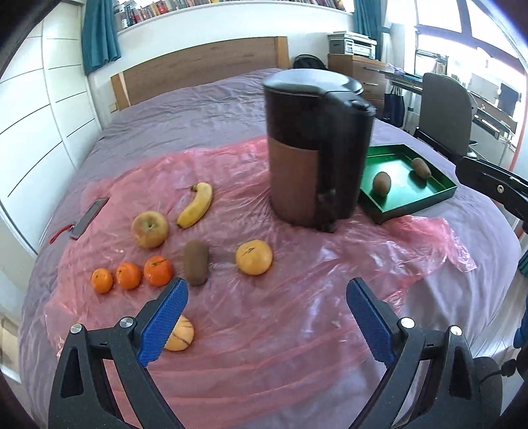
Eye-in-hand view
Query: gripper aperture needed for the kiwi?
Result: around 0.039 m
Query: Depth reading at the kiwi?
Result: around 0.276 m
